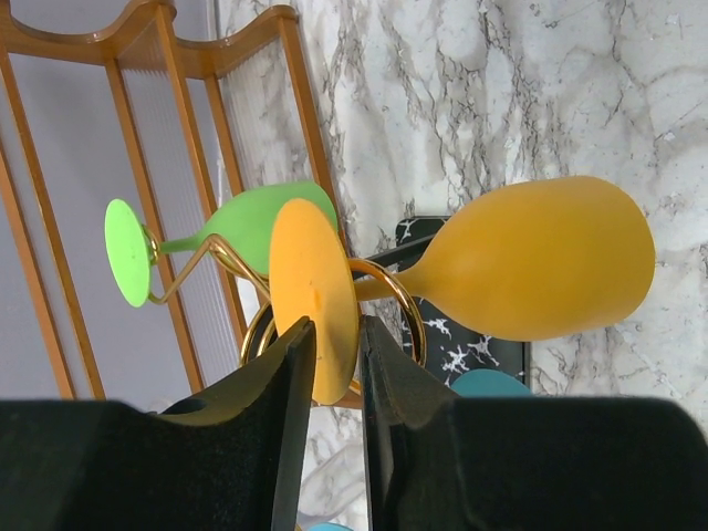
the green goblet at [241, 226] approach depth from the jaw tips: 6.4 in
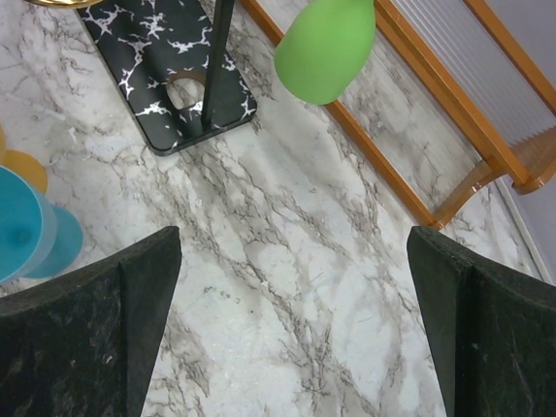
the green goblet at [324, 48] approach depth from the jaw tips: 8.7 in
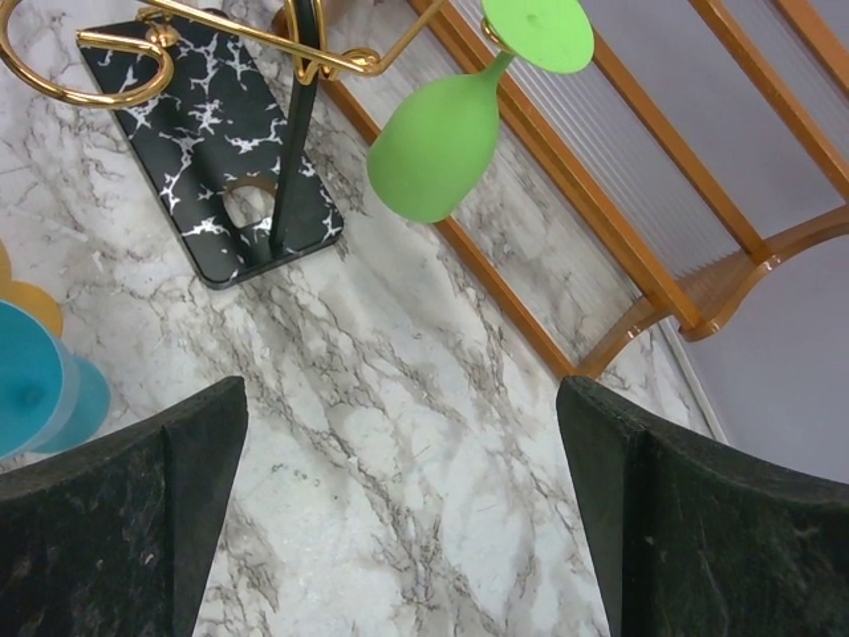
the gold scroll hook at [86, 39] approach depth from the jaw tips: 4.1 in
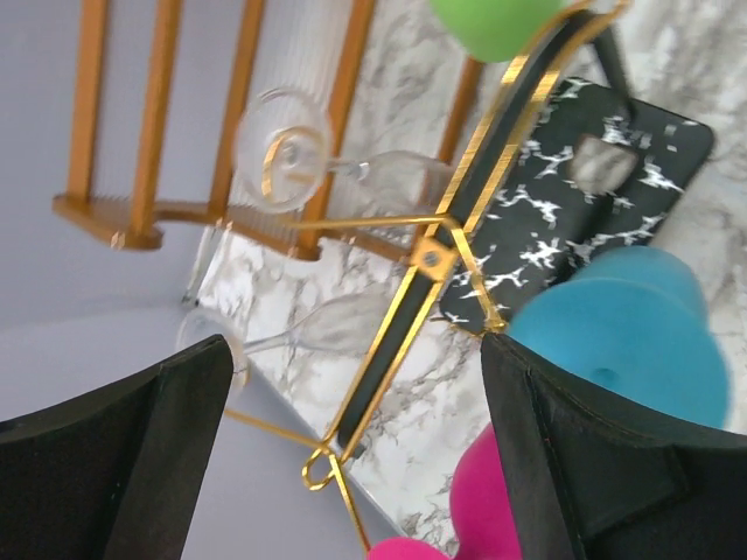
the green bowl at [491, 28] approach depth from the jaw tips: 9.4 in
